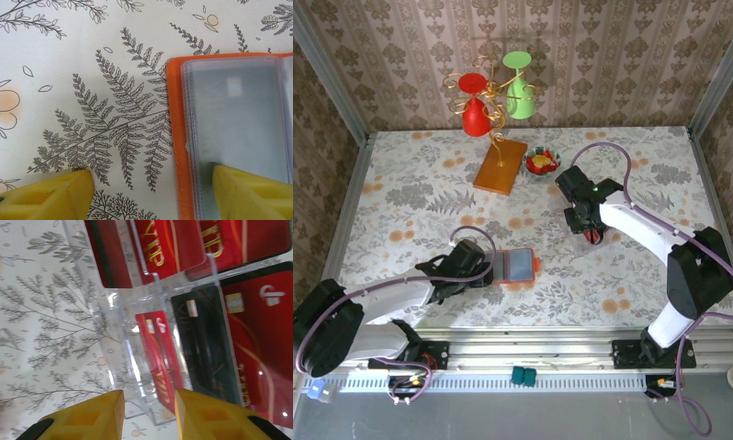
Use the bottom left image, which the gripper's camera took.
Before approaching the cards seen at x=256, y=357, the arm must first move 6.1 cm right and 1.5 cm up.
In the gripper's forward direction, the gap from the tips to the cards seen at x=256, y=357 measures 1.4 cm.
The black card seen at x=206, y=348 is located 4.7 cm from the end effector's fingertips.
